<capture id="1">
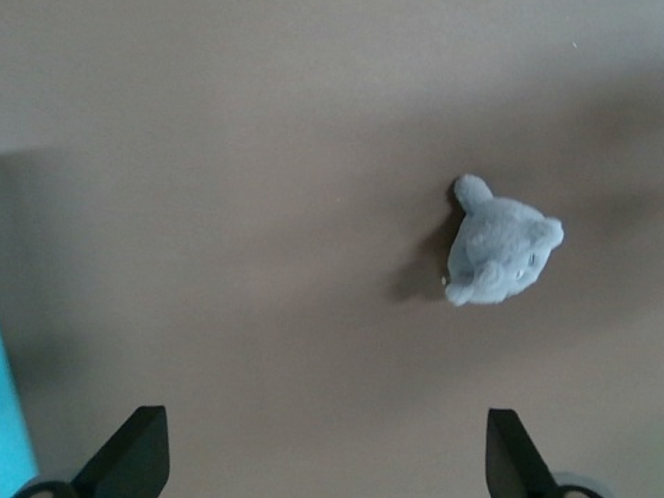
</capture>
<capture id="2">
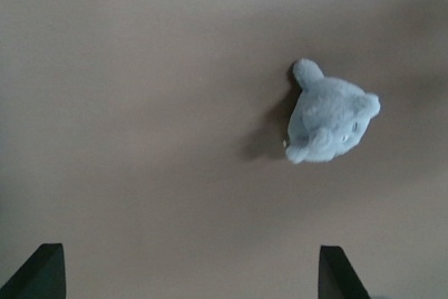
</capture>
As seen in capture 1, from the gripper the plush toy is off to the right.
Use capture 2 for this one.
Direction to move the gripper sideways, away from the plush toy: left.
